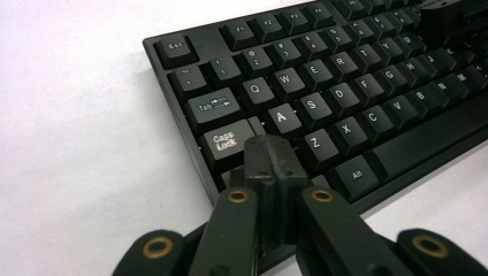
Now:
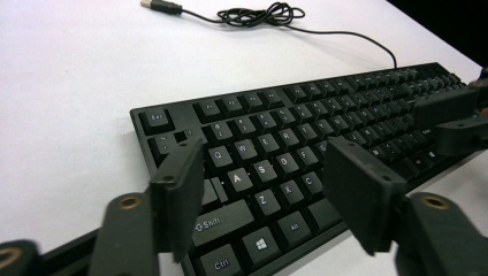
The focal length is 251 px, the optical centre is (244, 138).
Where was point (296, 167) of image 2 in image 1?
[355, 100]
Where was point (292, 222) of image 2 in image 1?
[354, 169]
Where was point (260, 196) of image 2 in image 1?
[312, 137]
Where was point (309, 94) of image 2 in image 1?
[367, 6]
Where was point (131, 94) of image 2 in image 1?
[145, 25]
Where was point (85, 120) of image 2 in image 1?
[95, 58]
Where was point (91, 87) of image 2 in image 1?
[97, 19]
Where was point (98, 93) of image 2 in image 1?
[106, 26]
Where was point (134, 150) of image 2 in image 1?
[154, 90]
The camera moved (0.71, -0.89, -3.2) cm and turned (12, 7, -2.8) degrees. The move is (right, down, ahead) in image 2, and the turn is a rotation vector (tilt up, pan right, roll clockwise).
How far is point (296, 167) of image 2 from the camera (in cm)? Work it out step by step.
Same point in image 1: (355, 100)
Lens distortion: small
Without the rotation = (355, 100) rotated by (-12, -7, 2.8) degrees = (320, 158)
Disparity in x = 320 - 296 = 24 px
Pixels from centre = 320 - 244 = 76 px
Depth = (focal length * move right - pixels from centre * move ahead) / disparity = (251 * 0.71 - 76 * (-3.2)) / 24 = (178.21 - (-243.2)) / 24 = 421.41 / 24 = 17.6 cm
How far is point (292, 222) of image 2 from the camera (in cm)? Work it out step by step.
Same point in image 1: (354, 169)
Lens distortion: small
Without the rotation = (354, 169) rotated by (-12, -7, 2.8) degrees = (321, 227)
Disparity in x = 321 - 292 = 29 px
Pixels from centre = 321 - 244 = 77 px
Depth = (focal length * move right - pixels from centre * move ahead) / disparity = (251 * 0.71 - 77 * (-3.2)) / 29 = (178.21 - (-246.4)) / 29 = 424.61 / 29 = 14.6 cm
